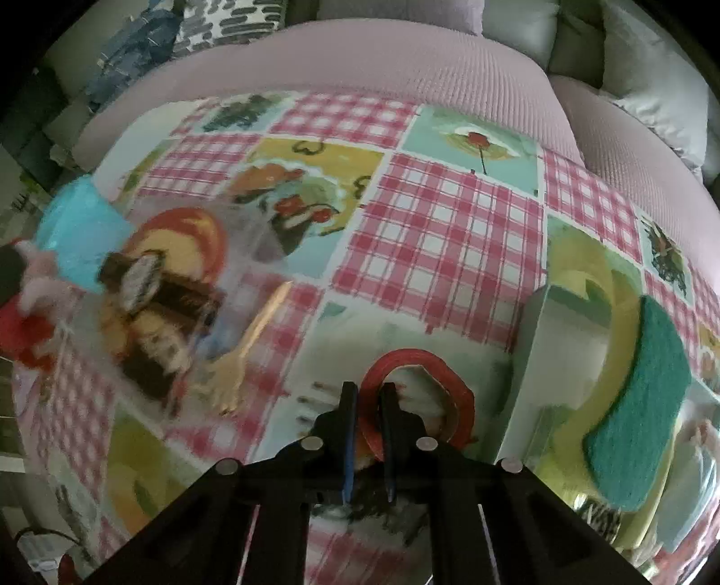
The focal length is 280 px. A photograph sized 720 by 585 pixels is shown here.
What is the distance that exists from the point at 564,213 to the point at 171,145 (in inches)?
15.80

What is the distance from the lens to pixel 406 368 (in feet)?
0.456

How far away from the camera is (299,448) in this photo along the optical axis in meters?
0.078

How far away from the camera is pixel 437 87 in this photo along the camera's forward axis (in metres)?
0.235

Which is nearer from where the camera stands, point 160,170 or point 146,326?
point 146,326

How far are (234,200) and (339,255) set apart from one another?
99mm

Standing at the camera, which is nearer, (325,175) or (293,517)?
(293,517)

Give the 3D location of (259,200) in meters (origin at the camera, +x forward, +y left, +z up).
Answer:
(0.176, 0.076, 0.085)

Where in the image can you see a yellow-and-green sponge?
[638,405]

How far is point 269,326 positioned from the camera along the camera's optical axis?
5.91 inches

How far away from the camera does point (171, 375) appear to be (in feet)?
0.275

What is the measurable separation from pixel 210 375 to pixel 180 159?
0.229m

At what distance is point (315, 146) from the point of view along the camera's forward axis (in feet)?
0.626

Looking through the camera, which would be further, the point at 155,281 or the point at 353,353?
the point at 353,353

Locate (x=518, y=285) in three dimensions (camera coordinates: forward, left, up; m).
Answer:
(0.150, -0.093, 0.019)

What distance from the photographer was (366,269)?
15.7 centimetres

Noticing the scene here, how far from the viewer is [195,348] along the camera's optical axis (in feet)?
0.283

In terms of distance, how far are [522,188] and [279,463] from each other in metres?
0.228

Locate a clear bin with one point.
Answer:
[540,360]
